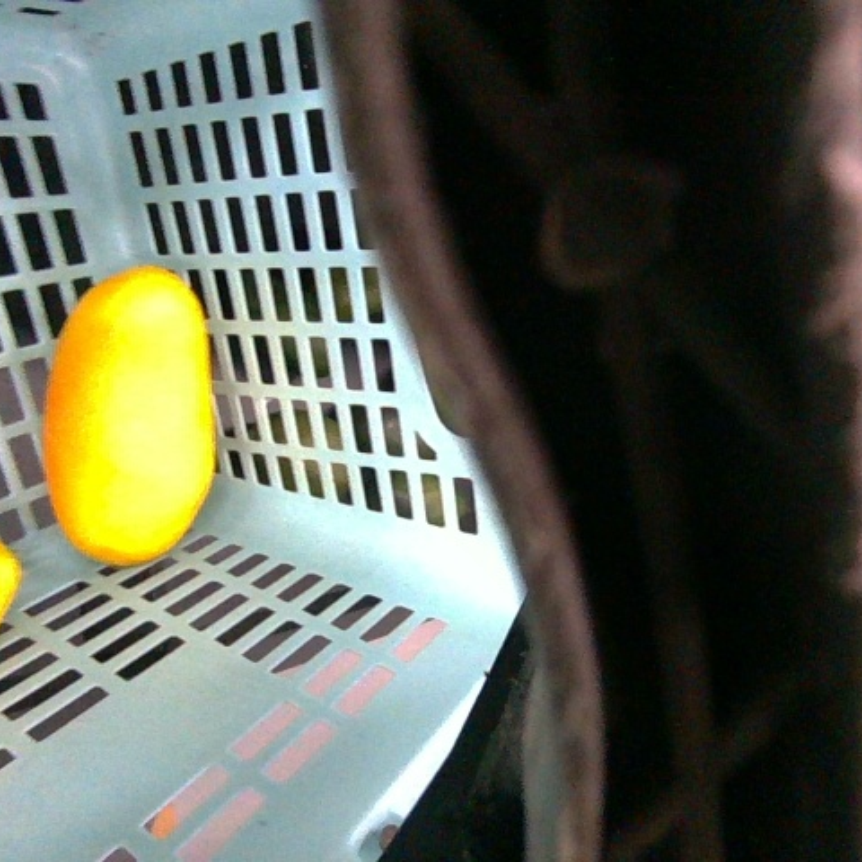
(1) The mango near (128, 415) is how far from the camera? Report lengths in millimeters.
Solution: Approx. 269 mm
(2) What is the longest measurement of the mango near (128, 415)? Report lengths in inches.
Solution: Approx. 4.6 in
